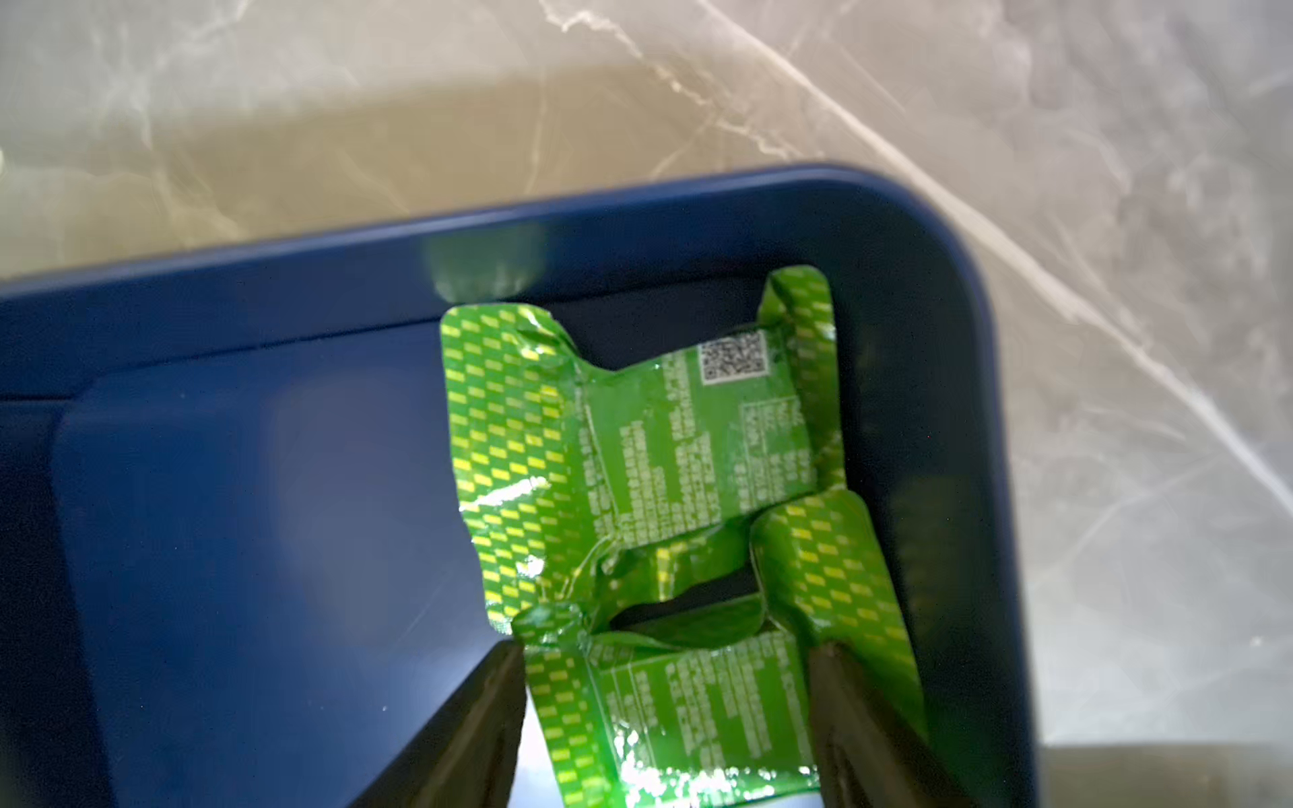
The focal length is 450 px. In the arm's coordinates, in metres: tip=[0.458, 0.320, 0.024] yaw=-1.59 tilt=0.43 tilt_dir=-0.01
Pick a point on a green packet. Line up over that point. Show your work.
Green packet: at (648, 475)
Where the gripper would land: (659, 664)
Offset right in the image ≈ -0.002 m
Offset up in the image ≈ 0.038 m
Image right, in the arm's axes = (cos(yaw), sin(yaw)) = (cos(-1.59), sin(-1.59)) = (-0.019, -1.000)
Image up, in the arm's axes = (-sin(yaw), cos(yaw)) = (1.000, -0.019)
Move = offset right × image right + offset up × image up = -0.002 × (-0.019, -1.000) + 0.038 × (1.000, -0.019) = (0.038, 0.001) m
New position = tip + move = (0.458, 0.320) + (0.038, 0.001) = (0.496, 0.321) m
Distance to move = √(0.038² + 0.001²) = 0.038 m
Lined up before moving (within 0.02 m)? 0.038 ≥ 0.02, so no
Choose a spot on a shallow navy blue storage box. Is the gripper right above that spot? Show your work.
Shallow navy blue storage box: at (244, 627)
Where the gripper would land: (659, 664)
Offset right in the image ≈ -0.098 m
Offset up in the image ≈ 0.000 m
Image right, in the arm's axes = (cos(yaw), sin(yaw)) = (cos(-1.59), sin(-1.59)) = (-0.019, -1.000)
Image up, in the arm's axes = (-sin(yaw), cos(yaw)) = (1.000, -0.019)
Move = offset right × image right + offset up × image up = -0.098 × (-0.019, -1.000) + 0.000 × (1.000, -0.019) = (0.002, 0.098) m
New position = tip + move = (0.458, 0.320) + (0.002, 0.098) = (0.460, 0.418) m
Distance to move = √(0.002² + 0.098²) = 0.098 m
Lined up (within 0.02 m)? 0.098 ≥ 0.02, so no
